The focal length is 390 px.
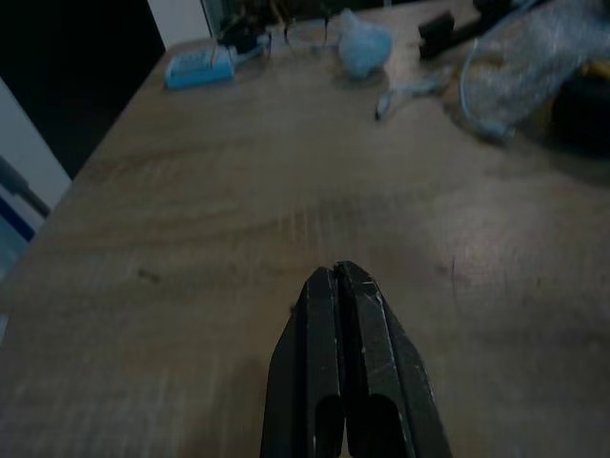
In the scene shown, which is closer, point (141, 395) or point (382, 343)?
point (382, 343)

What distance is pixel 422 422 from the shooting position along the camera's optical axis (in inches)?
2.43

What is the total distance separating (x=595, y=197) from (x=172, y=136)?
0.35m

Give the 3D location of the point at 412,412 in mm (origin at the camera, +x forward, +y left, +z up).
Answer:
(63, -17, -30)

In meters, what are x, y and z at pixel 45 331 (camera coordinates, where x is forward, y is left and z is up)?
(0.233, 0.154, -0.061)

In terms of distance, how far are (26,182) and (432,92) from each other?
0.64 m

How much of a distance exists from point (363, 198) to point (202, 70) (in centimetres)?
30.9

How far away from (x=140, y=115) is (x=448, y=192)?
35.3 cm

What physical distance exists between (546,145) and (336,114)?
175 mm

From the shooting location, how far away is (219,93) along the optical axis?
45.2cm

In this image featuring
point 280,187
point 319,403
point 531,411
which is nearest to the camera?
point 319,403

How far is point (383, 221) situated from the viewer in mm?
252

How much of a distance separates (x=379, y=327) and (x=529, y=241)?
18.2cm

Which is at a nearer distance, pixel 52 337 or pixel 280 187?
pixel 52 337

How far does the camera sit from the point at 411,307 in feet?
0.66

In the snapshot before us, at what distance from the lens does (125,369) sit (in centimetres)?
20.4

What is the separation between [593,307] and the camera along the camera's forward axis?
0.18 metres

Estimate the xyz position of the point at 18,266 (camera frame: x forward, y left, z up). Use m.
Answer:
(0.282, 0.206, -0.028)

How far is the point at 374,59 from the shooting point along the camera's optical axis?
401 millimetres

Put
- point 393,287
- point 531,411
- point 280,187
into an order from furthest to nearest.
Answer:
1. point 280,187
2. point 393,287
3. point 531,411

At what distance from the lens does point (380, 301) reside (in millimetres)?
83

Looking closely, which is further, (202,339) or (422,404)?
(202,339)

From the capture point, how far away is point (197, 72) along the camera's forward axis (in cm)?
47.3
